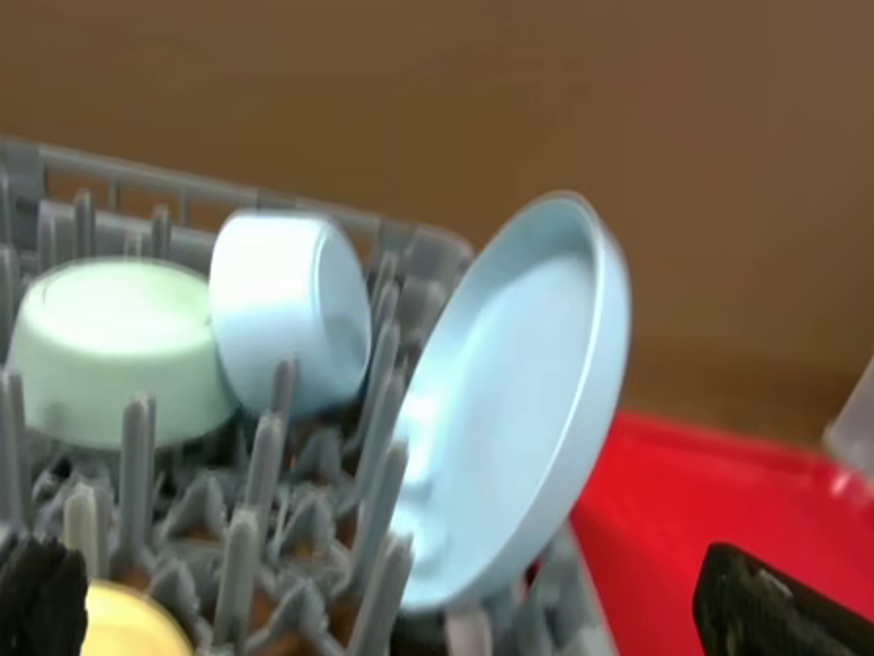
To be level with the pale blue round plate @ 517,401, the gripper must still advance 7 inches.
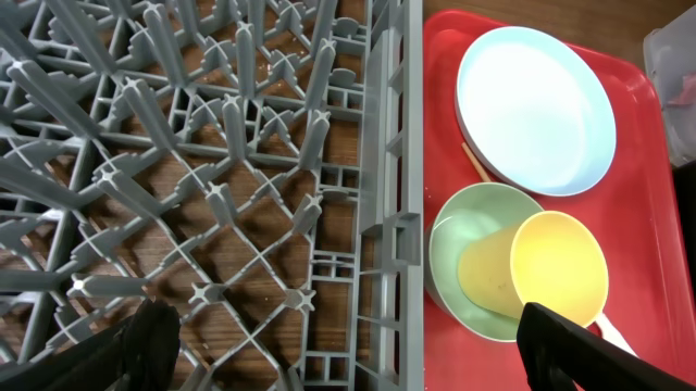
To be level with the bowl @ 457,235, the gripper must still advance 8 inches.
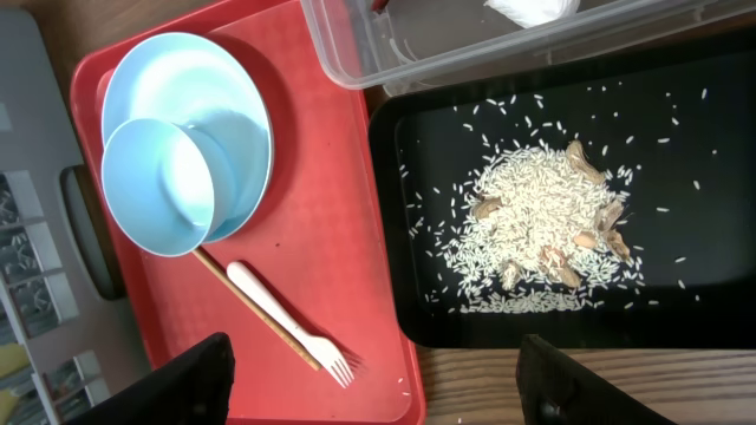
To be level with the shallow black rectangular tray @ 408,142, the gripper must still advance 9 inches.
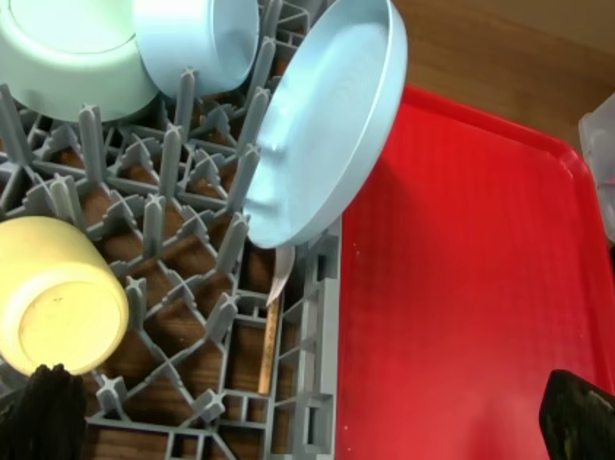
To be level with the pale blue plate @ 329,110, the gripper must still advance 11 inches.
